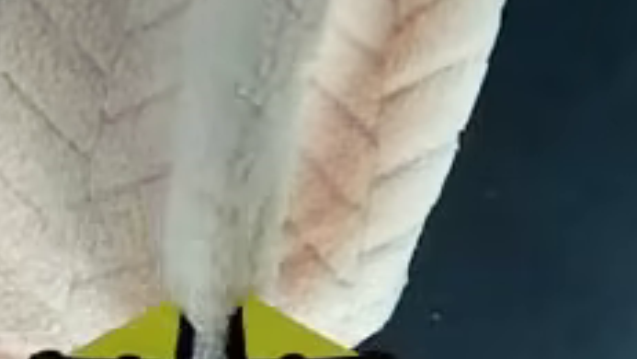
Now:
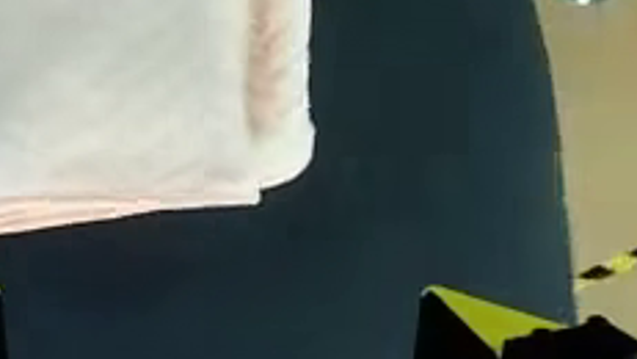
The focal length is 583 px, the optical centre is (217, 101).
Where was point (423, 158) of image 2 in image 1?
[552, 326]
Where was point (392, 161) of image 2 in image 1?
[510, 324]
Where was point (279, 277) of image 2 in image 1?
out of view
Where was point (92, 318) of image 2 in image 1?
out of view
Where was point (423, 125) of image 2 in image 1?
[575, 278]
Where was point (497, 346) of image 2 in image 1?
on the gripper
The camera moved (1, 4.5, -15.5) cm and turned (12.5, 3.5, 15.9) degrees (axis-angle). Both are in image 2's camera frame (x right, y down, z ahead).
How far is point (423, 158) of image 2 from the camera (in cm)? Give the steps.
Match in image 1: (552, 326)
Lens distortion: too large to triangulate
Depth by eye ≈ 30.6 cm
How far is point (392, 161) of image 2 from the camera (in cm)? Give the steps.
Match in image 1: (510, 324)
Lens distortion: too large to triangulate
Depth by eye ≈ 30.4 cm
